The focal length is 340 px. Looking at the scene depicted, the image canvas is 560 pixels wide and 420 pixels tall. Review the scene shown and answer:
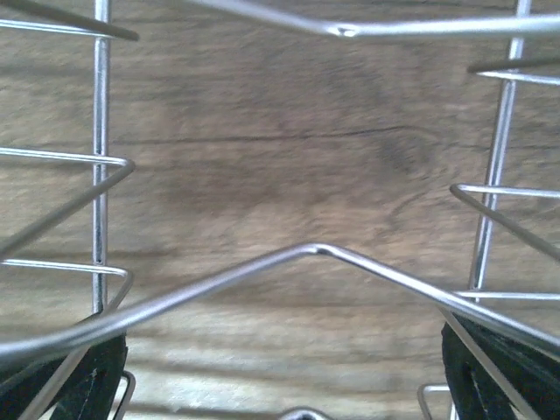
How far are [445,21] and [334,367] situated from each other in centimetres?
13.1

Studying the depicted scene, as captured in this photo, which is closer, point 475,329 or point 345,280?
point 475,329

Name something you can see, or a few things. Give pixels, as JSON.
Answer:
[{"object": "bent rack wire", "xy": [315, 249]}]

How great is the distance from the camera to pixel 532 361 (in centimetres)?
6.4

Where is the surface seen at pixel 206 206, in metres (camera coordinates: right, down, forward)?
(-0.025, -0.001, 0.120)

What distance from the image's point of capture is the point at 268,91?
0.380ft

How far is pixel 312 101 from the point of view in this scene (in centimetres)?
11.7

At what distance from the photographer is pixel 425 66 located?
0.383 ft

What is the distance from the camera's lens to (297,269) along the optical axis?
4.92 inches

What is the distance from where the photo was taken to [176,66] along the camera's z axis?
0.113 m

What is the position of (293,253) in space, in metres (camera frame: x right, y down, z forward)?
(0.006, 0.016, 0.124)

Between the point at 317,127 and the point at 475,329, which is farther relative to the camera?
the point at 317,127

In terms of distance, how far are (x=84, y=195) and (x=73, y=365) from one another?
64mm

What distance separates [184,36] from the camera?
4.41 inches

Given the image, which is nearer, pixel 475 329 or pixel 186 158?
pixel 475 329

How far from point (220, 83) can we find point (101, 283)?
0.082 meters

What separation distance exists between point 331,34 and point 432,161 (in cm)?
5.6

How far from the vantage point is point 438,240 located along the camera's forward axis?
0.126m
